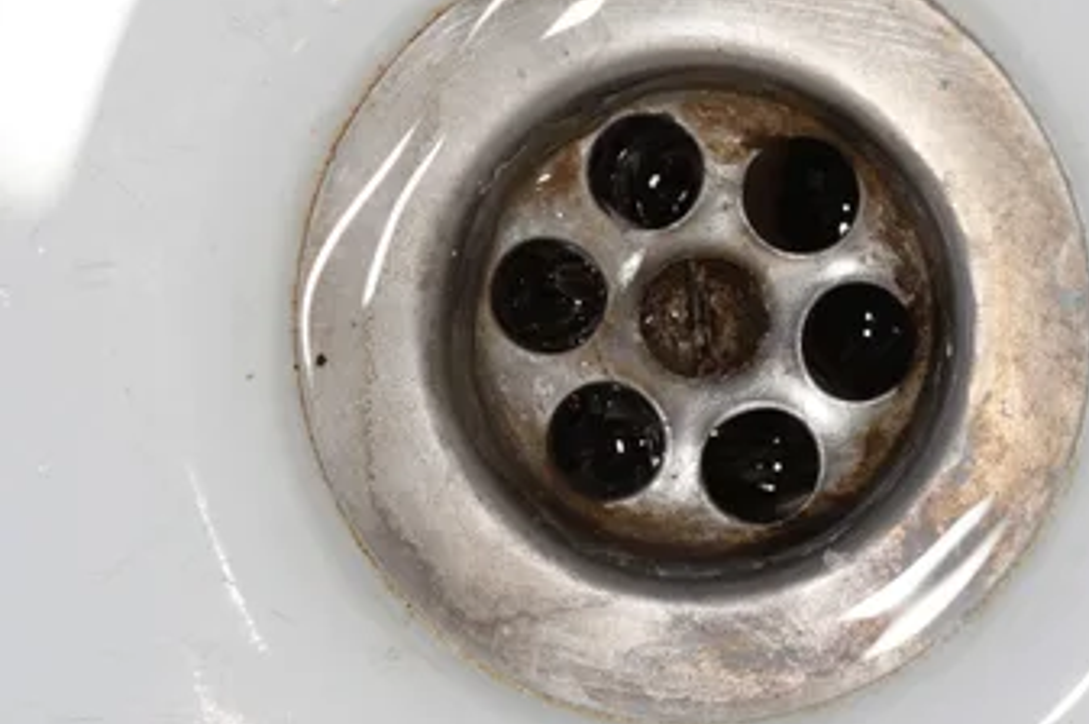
How wide is the dark drain opening at pixel (609, 441) where the fingers would close on it? -> 1.0 cm
Can you estimate how far the metal drain cover at pixel (693, 321) is from the dark drain opening at pixel (609, 441)? -> 1.3 cm
What's the depth to the metal drain cover at pixel (693, 321)? -> 27.1 cm
